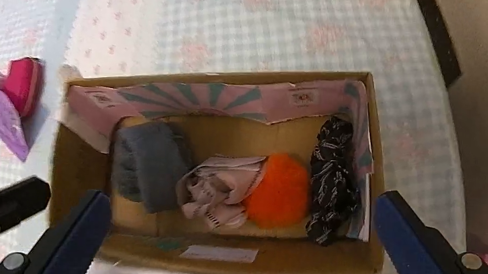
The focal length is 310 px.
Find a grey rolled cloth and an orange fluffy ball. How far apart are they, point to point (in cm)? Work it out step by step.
Grey rolled cloth: at (148, 165), depth ≈ 29.1 cm
Orange fluffy ball: at (280, 190), depth ≈ 27.0 cm
Offset in the image plane ≈ 12.6 cm
Depth offset = 29.1 - 27.0 = 2.1 cm
Straight-line distance = √(offset in the image plane² + depth offset²) = √(12.6² + 2.1²) = 12.8 cm
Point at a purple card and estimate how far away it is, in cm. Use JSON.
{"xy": [7, 122], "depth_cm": 39.2}
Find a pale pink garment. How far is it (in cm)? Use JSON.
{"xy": [214, 185], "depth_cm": 27.7}
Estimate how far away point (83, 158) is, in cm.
31.9
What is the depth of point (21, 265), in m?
0.061
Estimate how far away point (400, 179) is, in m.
0.300
